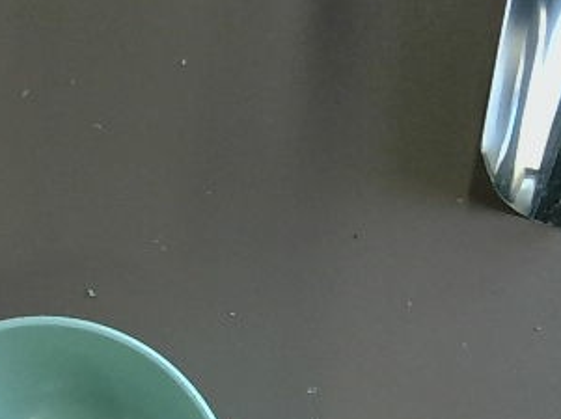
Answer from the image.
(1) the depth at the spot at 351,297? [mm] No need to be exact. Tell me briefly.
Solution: The spot at 351,297 sits about 333 mm away.
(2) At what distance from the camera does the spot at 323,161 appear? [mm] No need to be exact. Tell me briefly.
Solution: That's 340 mm.
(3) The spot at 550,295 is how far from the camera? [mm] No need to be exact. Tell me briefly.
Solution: Estimated at 325 mm.
